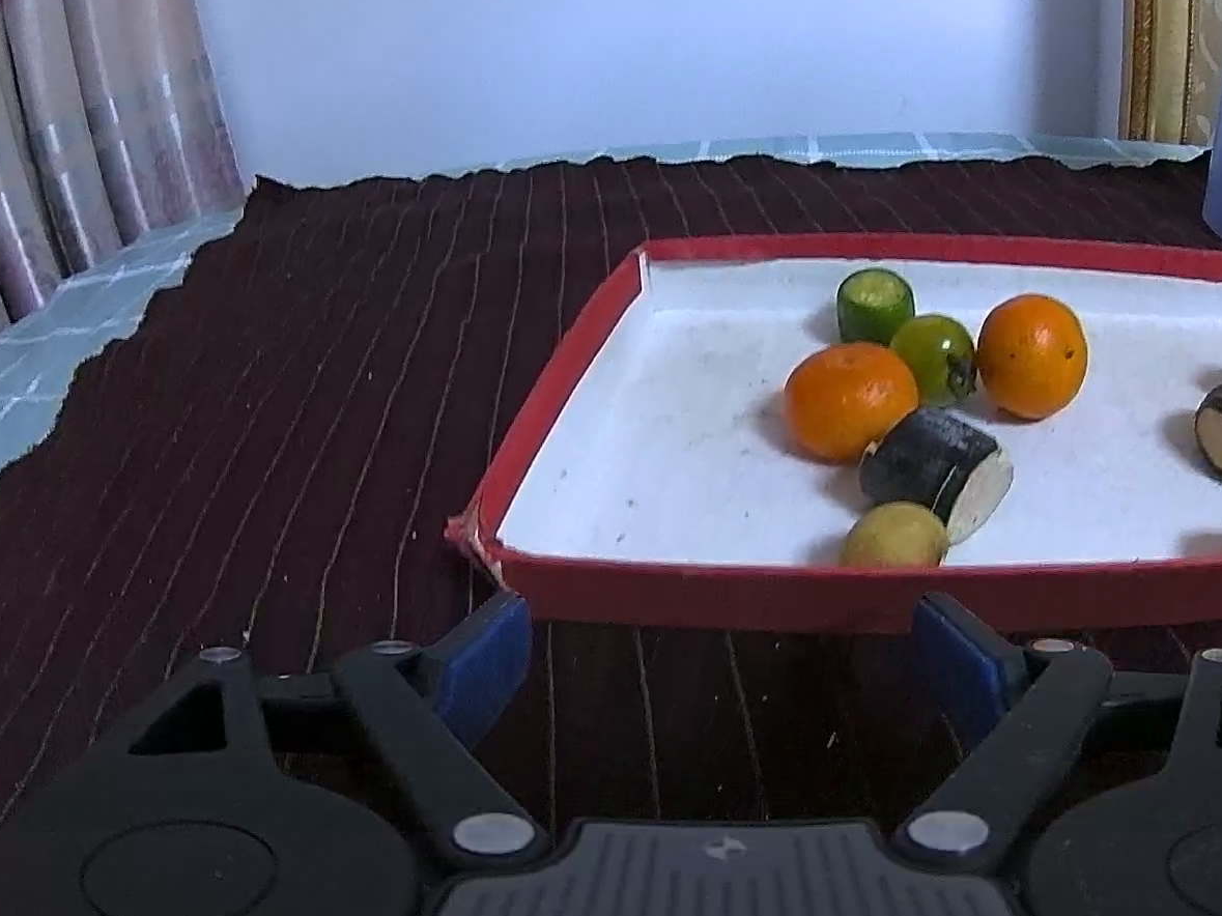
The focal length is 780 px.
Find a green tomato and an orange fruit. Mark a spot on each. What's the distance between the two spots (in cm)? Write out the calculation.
Green tomato: pixel (935, 344), depth ≈ 26.2 cm
Orange fruit: pixel (848, 396), depth ≈ 24.5 cm
Gap across the image ≈ 3.9 cm
Depth gap = 26.2 − 24.5 = 1.7 cm
Straight-line distance = √(gap across the image² + depth gap²) = √(3.9² + 1.7²) = 4.3 cm
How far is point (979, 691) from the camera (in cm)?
10.1
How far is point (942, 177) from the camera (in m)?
0.500
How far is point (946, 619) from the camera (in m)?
0.120
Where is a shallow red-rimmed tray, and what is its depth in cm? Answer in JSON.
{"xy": [647, 494], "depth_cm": 25.2}
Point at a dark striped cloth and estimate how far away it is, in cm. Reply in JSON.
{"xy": [255, 470], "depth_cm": 28.0}
